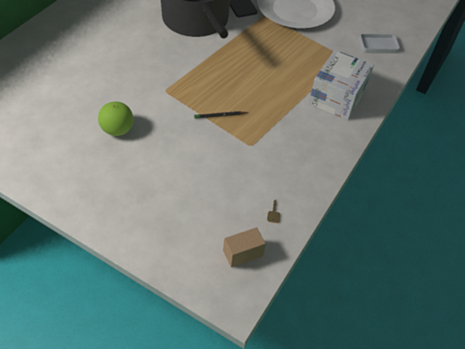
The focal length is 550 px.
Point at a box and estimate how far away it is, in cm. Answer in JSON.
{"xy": [243, 246], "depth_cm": 108.9}
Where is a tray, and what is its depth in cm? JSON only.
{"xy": [378, 43], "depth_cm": 157.9}
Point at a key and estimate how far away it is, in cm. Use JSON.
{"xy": [274, 214], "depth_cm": 119.7}
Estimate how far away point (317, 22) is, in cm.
160.2
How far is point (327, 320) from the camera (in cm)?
182.0
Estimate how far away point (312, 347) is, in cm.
176.0
